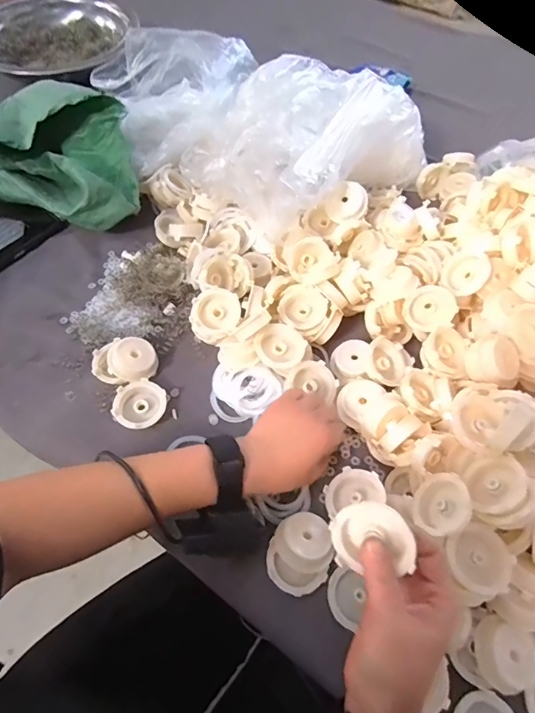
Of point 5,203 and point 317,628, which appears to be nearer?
point 317,628

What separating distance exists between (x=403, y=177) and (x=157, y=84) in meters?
0.430

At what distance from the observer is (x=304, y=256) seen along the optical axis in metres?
0.531

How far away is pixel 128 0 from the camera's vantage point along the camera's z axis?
3.811ft

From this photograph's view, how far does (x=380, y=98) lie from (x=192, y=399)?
480mm

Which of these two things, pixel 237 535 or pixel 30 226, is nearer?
pixel 237 535

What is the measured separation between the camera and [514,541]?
38.2cm

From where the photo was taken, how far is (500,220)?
541 millimetres

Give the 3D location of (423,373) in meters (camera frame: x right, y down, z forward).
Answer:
(0.168, 0.018, 0.471)

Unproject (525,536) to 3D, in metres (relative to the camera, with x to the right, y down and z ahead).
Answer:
(0.222, 0.155, 0.378)

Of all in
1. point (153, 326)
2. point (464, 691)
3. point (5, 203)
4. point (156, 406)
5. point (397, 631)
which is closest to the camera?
point (397, 631)

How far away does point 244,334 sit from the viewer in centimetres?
47.0

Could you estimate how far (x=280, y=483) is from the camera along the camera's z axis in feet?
1.235

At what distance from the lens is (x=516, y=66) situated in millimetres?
987

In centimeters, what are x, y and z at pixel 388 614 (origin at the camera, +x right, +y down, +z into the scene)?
(7.4, 15.8, 27.0)

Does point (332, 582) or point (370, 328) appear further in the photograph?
point (370, 328)

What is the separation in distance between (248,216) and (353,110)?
0.629 feet

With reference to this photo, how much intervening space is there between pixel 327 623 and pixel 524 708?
6.59 inches

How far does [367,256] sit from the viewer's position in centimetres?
52.5

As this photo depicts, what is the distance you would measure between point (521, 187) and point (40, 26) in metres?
0.930

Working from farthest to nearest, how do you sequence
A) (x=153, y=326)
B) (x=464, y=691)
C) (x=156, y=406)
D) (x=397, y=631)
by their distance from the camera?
(x=153, y=326), (x=156, y=406), (x=464, y=691), (x=397, y=631)

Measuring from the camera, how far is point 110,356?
0.482 meters

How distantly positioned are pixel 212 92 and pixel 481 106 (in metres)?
0.750
